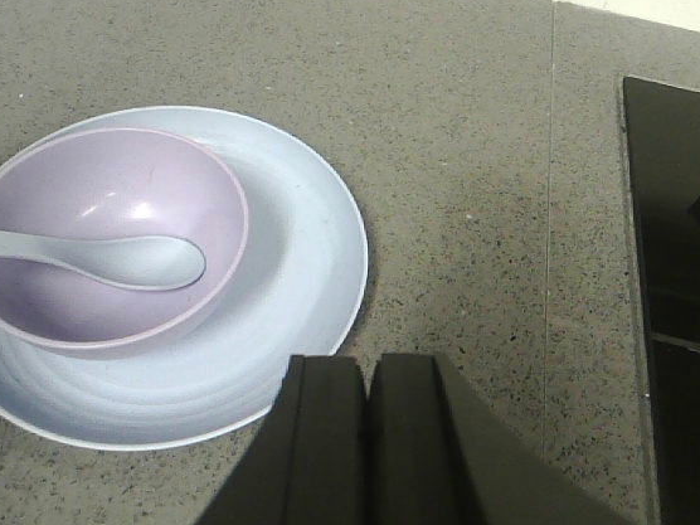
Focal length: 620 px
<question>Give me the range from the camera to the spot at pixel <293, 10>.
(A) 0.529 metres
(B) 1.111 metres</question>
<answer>(A)</answer>
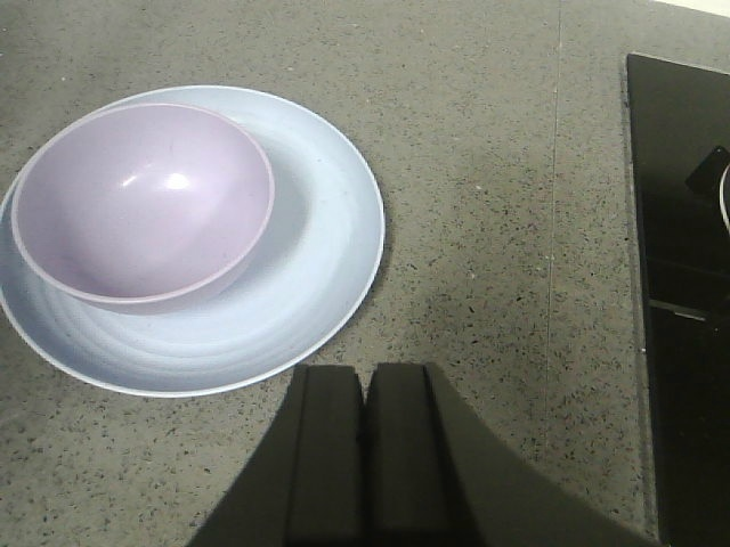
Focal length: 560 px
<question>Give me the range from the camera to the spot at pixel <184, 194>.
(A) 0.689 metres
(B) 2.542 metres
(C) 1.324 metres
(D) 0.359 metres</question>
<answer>(D)</answer>
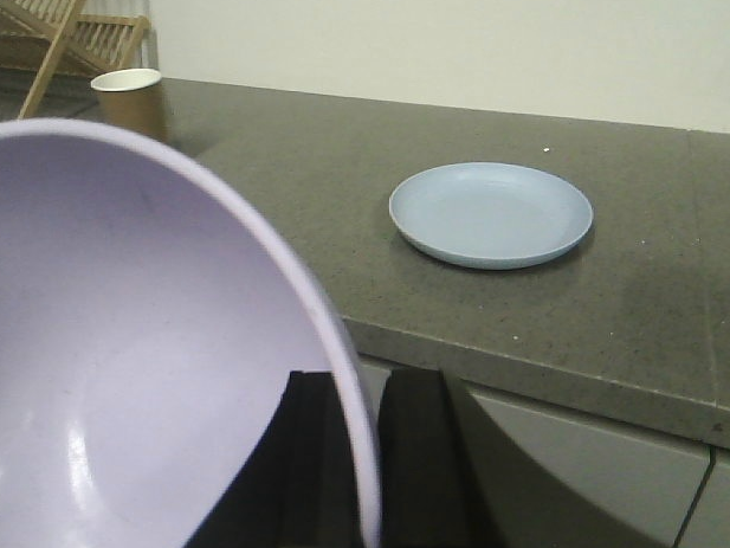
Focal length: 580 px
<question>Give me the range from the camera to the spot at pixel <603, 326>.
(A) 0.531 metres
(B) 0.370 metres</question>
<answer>(A)</answer>
